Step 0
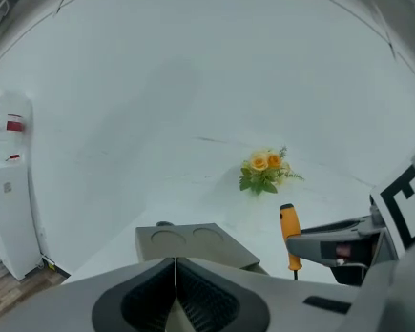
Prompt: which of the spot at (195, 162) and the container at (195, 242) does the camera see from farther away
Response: spot at (195, 162)

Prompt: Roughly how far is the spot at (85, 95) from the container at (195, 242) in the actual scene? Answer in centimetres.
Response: 75.4

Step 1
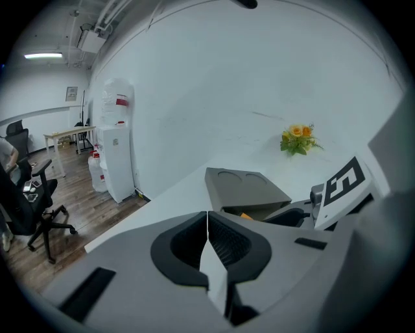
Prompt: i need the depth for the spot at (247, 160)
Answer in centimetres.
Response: 49.6

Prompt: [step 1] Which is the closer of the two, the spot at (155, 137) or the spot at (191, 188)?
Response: spot at (191, 188)

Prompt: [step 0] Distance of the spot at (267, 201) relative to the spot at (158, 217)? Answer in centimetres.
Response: 40.3

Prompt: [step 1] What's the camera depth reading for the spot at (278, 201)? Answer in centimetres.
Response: 21.4

